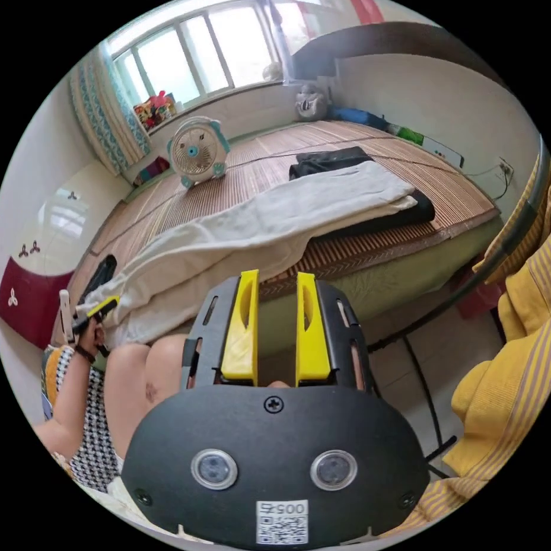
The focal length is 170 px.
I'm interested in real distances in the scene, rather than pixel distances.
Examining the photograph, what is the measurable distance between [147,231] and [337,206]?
2.775 ft

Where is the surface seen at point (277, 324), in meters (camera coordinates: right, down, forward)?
(0.004, 0.104, 0.347)

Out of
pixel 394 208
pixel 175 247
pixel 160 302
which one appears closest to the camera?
pixel 394 208

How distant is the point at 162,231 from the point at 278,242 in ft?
1.849

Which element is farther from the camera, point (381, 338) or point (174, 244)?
point (381, 338)

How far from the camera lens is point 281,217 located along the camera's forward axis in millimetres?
365

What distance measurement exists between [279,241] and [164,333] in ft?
1.228

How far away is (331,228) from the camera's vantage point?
303 millimetres

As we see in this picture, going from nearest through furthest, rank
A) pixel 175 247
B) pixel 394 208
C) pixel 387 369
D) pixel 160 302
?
1. pixel 394 208
2. pixel 160 302
3. pixel 175 247
4. pixel 387 369

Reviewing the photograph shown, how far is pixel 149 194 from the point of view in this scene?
3.638 feet

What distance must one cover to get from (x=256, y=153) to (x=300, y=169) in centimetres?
58.0

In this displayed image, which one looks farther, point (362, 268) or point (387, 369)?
point (387, 369)

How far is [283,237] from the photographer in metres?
0.336

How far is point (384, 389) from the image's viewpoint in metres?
0.575

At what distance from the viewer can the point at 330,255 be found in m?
0.350

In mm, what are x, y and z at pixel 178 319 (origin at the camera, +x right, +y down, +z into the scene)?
(-236, 105, 359)

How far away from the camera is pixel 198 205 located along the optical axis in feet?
2.104

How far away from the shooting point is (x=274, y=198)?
0.423 metres

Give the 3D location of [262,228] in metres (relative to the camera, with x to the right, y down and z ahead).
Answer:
(-0.032, -0.117, 0.401)

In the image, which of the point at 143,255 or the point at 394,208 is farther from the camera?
the point at 143,255

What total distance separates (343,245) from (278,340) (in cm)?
26.1

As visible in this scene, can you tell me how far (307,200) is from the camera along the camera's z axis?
363 mm
